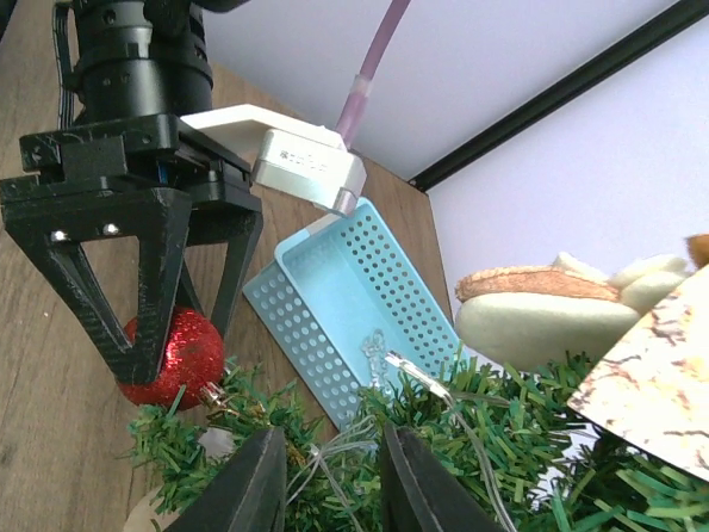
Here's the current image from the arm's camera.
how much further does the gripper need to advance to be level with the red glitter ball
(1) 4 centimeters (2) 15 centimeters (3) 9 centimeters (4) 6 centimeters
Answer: (3) 9 centimeters
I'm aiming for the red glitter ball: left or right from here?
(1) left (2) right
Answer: (1) left
